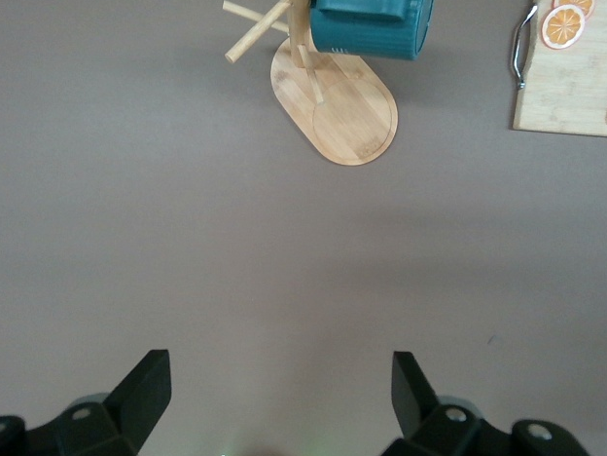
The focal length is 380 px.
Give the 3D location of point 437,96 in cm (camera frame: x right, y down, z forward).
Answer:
(20.5, -20.0, 57.5)

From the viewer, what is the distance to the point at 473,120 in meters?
0.58

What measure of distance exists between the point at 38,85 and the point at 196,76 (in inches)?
9.46

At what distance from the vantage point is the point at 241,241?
611 millimetres

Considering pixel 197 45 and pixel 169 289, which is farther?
pixel 169 289

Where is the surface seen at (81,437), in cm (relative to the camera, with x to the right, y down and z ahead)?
(-5.6, 5.3, 9.4)

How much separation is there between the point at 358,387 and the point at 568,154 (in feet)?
1.69

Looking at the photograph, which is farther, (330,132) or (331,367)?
(331,367)

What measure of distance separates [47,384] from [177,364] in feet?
0.77

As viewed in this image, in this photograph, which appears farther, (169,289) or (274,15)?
(169,289)

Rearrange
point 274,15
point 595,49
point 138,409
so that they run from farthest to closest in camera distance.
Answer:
1. point 595,49
2. point 274,15
3. point 138,409

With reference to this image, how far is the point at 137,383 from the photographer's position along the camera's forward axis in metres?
0.12

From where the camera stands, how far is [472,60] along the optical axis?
1.860 ft

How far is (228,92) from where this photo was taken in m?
0.57

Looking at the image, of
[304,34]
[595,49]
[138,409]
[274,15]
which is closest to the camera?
[138,409]

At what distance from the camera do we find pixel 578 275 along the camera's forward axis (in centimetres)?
62.6

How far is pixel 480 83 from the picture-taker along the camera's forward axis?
1.879 ft

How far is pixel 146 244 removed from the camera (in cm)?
61.1

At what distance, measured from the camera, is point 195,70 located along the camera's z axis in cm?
56.6

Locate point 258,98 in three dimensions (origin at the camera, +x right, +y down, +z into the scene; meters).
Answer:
(-0.069, -0.196, 0.574)

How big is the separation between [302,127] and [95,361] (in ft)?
1.74

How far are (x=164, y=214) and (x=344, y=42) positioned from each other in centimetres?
39.8

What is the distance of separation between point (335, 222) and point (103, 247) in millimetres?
378
